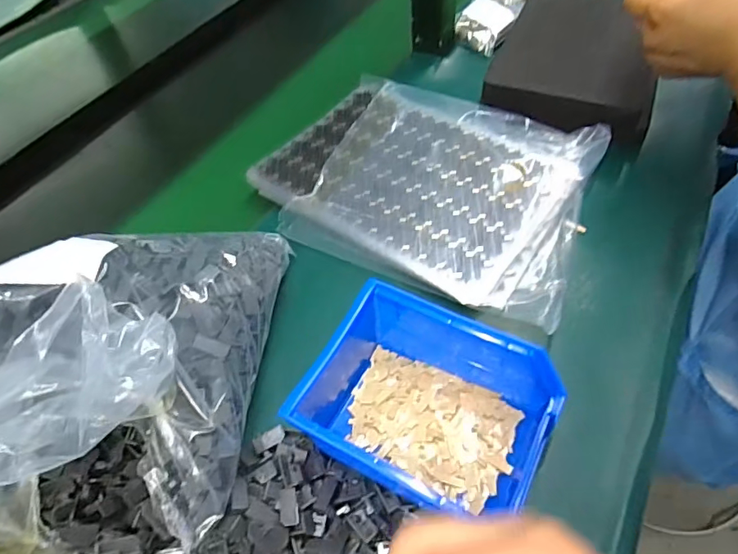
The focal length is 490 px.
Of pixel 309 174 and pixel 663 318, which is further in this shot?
pixel 309 174

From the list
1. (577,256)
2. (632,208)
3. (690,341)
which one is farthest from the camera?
(690,341)

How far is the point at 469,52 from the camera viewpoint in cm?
61.0

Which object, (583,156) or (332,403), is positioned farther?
(583,156)

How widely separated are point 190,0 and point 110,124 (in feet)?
1.54

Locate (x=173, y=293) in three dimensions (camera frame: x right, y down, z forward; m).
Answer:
(-0.122, 0.010, 0.303)

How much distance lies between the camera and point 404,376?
349 millimetres

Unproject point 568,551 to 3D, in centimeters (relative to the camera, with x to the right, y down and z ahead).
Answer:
(6.2, 8.6, 15.2)

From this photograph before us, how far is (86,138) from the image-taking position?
22.95 inches

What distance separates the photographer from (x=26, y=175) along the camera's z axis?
0.54 m

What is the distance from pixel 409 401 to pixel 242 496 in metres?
0.12

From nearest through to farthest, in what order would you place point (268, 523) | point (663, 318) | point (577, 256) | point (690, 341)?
1. point (268, 523)
2. point (663, 318)
3. point (577, 256)
4. point (690, 341)

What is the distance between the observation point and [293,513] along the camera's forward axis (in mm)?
286

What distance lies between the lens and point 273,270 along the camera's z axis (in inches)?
14.88

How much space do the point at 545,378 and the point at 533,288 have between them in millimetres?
110

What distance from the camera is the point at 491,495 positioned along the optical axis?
29.7 cm

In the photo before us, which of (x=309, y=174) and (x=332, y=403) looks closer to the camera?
(x=332, y=403)

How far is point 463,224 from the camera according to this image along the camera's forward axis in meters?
0.42

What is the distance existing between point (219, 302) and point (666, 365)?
0.31 m

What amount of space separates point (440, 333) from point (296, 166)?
239mm

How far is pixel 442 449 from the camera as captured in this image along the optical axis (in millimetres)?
316

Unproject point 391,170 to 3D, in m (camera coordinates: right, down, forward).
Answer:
(0.021, -0.101, 0.465)

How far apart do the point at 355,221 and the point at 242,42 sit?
1.648ft
